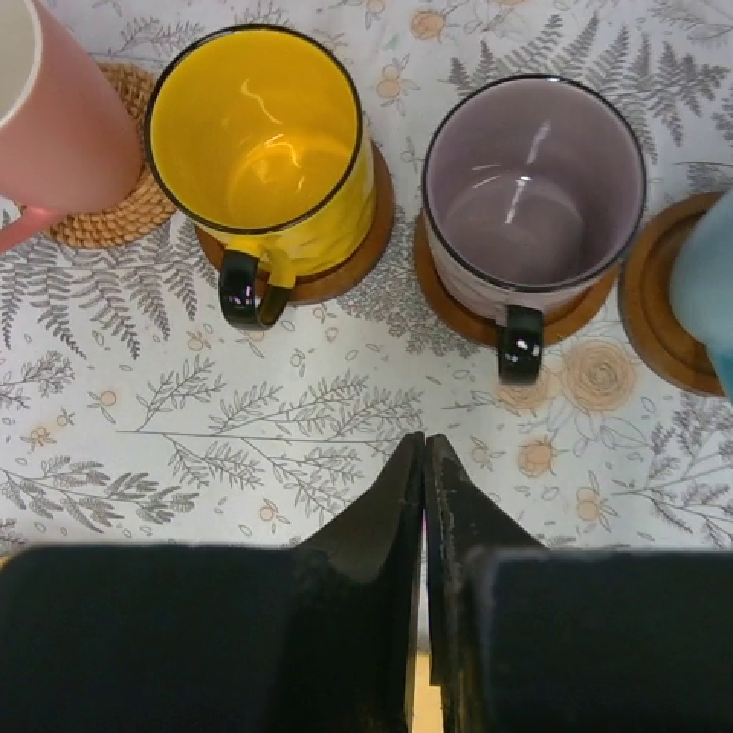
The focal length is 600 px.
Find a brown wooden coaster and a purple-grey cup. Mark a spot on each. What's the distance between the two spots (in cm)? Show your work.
Brown wooden coaster: pixel (316, 289), depth ≈ 31.6 cm
Purple-grey cup: pixel (533, 168), depth ≈ 30.1 cm
Gap across the image ≈ 12.7 cm
Depth gap = 31.6 - 30.1 = 1.5 cm
Straight-line distance = √(gap across the image² + depth gap²) = √(12.7² + 1.5²) = 12.8 cm
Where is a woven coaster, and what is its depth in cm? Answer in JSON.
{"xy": [145, 209], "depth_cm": 32.6}
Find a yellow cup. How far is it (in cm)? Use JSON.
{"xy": [258, 145], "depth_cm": 31.2}
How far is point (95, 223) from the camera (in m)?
0.326
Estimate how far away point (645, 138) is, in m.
0.331
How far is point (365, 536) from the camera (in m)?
0.084
